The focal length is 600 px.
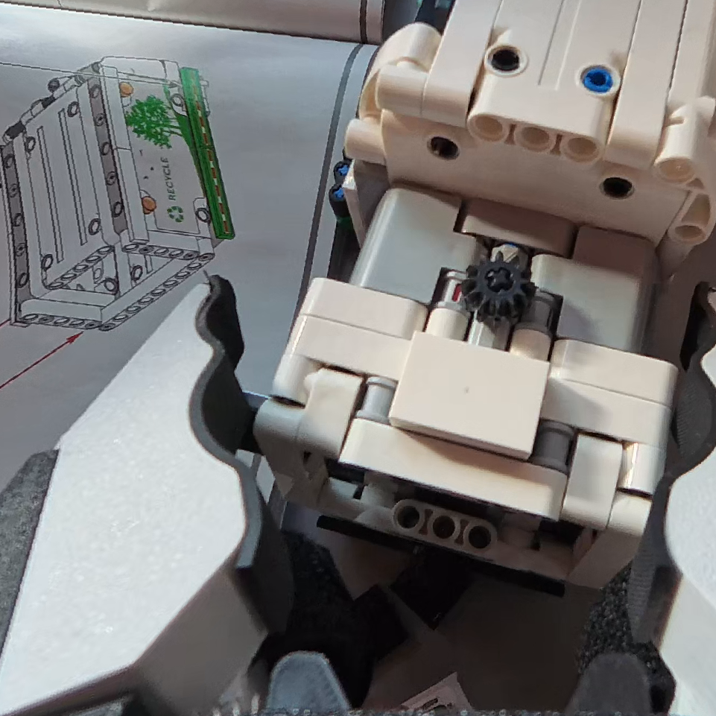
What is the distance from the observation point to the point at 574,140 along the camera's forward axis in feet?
0.314

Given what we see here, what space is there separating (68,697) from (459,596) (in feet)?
0.371

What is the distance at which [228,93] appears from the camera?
0.215 m

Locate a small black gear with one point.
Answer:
(495, 287)

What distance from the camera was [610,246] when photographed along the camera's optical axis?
0.363 ft

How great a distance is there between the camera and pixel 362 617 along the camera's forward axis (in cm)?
16.3

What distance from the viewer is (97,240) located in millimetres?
209

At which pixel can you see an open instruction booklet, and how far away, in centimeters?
[62,171], 21.6 centimeters

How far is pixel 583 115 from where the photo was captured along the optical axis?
0.093m

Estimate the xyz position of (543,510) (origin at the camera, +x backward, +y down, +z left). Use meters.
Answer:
(-0.094, 0.025, -0.032)

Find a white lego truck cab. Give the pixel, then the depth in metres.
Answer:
(533, 125), 0.095 metres

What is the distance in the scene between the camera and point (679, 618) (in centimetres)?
6.4

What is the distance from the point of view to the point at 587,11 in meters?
0.100

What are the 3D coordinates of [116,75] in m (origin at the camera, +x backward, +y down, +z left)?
(-0.220, -0.096, 0.077)
